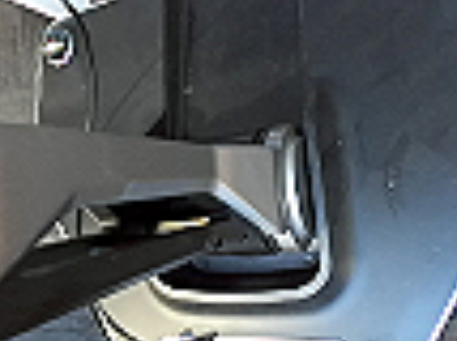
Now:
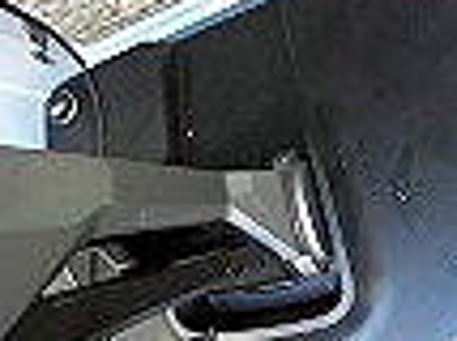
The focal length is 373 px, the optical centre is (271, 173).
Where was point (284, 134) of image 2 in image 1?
[283, 104]
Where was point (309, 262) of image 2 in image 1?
[290, 238]
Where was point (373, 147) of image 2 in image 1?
[370, 130]
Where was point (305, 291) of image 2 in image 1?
[284, 261]
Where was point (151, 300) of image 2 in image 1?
[130, 270]
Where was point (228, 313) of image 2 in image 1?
[209, 273]
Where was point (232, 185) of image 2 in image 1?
[222, 160]
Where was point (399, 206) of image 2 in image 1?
[386, 193]
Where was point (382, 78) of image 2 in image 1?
[390, 60]
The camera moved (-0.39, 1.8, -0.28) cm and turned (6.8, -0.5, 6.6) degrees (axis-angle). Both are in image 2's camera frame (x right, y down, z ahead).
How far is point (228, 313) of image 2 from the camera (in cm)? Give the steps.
In image 1: (209, 273)
Lens distortion: small
Without the rotation = (209, 273) rotated by (-6.8, 0.5, -6.6) degrees = (225, 329)
Parallax in y = 329 - 313 = 16 px
Pixels from centre = 329 - 173 = 156 px
Depth = (focal length * move down - pixels from centre * move ahead) / parallax = (373 * 1.8 - 156 * (-0.28)) / 16 = (671.4 - (-43.68)) / 16 = 715.08 / 16 = 44.7 cm
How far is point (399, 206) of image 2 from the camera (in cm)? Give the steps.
In image 1: (386, 193)
Lens distortion: small
Without the rotation = (386, 193) rotated by (-6.8, 0.5, -6.6) degrees = (395, 224)
Parallax in y = 224 - 206 = 18 px
Pixels from centre = 224 - 173 = 51 px
Depth = (focal length * move down - pixels from centre * move ahead) / parallax = (373 * 1.8 - 51 * (-0.28)) / 18 = (671.4 - (-14.28)) / 18 = 685.68 / 18 = 38.1 cm
